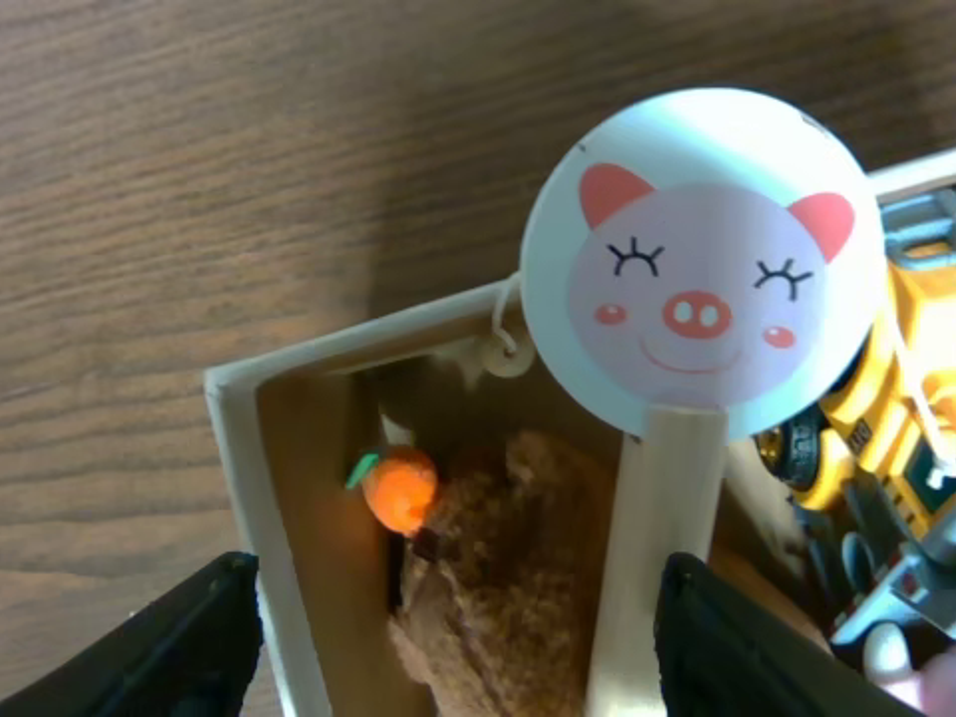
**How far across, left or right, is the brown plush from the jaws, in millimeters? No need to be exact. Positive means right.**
+13

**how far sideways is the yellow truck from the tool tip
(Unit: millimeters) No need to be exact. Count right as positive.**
+94

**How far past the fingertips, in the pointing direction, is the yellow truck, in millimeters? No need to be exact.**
21

